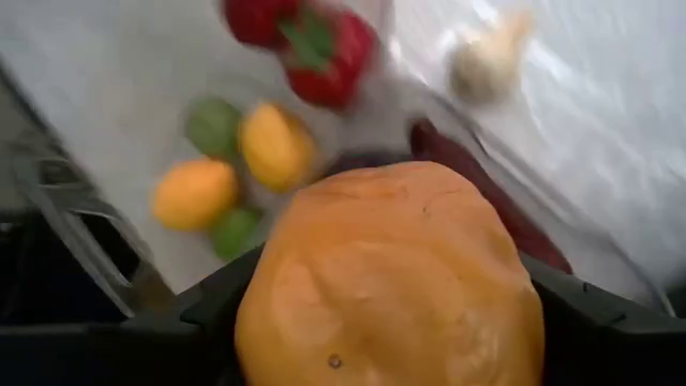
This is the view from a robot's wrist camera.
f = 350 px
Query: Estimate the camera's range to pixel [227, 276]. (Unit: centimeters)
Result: About 7.9 centimeters.
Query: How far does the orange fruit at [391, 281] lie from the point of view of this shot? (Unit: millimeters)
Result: About 61 millimeters.
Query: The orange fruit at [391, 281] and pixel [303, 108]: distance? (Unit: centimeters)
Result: About 25.0 centimeters.
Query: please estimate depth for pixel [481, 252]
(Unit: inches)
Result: About 2.7 inches.
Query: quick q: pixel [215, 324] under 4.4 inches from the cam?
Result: Yes.
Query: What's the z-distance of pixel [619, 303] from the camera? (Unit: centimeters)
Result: About 6.5 centimeters.
